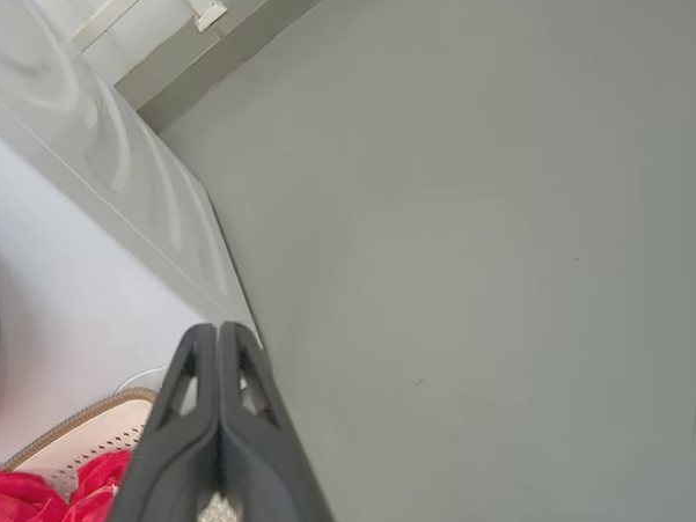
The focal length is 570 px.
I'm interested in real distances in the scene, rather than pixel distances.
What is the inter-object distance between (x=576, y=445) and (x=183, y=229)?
1.340 feet

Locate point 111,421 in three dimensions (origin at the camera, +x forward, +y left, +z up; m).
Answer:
(0.539, 0.233, -0.163)

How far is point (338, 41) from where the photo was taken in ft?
3.152

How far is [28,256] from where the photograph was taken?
41.3 cm

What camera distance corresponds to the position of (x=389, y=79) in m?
0.829

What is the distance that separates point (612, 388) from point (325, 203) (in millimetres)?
384

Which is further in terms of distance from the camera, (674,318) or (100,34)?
(100,34)

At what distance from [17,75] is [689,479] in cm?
58.0

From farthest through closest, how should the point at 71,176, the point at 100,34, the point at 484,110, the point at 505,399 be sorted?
the point at 100,34 → the point at 484,110 → the point at 505,399 → the point at 71,176

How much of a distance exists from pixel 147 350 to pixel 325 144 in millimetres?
415

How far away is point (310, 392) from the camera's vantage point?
0.587 meters

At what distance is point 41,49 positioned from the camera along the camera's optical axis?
551 millimetres

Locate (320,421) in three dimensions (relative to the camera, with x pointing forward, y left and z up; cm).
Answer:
(56.2, 2.8, -15.4)

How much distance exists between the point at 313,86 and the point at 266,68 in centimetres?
16.5

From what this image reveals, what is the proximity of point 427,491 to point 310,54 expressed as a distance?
0.737 metres

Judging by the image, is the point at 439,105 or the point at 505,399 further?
the point at 439,105

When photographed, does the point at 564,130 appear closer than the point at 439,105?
Yes

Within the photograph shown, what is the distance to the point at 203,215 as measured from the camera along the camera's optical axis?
2.408 feet

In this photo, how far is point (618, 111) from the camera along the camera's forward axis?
0.613 m

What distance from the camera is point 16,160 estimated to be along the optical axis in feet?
1.204

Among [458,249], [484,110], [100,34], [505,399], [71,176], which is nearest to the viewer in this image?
[71,176]

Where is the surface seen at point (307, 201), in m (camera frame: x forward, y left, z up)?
(0.765, 0.054, 0.078)

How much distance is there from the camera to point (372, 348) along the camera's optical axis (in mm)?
584
